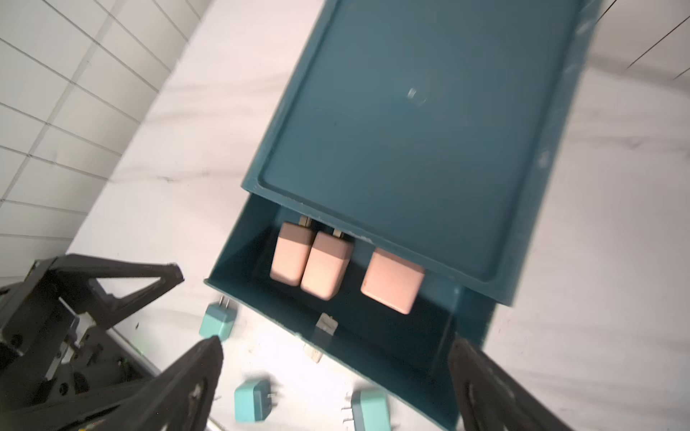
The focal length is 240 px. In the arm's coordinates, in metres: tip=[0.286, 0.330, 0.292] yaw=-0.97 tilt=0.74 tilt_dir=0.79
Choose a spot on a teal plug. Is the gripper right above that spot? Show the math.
Teal plug: at (219, 318)
Spot straight below the gripper: (353, 328)
Gap right in the picture ≈ -0.228 m
Gap up in the picture ≈ -0.023 m (measured parallel to the ground, though from here the point appears above the landing spot)
Picture right, in the arm's axes = (cos(yaw), sin(yaw)) = (cos(-0.97), sin(-0.97)) = (0.565, -0.825)
Picture up, in the arm's axes = (-sin(yaw), cos(yaw)) = (0.825, 0.565)
Move = gap right * picture right + gap up * picture up = -0.228 * (0.565, -0.825) + (-0.023) * (0.825, 0.565) = (-0.148, 0.175) m
Goal = tip + move = (0.286, 0.330) + (-0.148, 0.175) = (0.138, 0.505) m
Distance to move = sqrt((-0.148)^2 + 0.175^2) = 0.229 m
Lined up (within 0.02 m)? 0.229 >= 0.02, so no
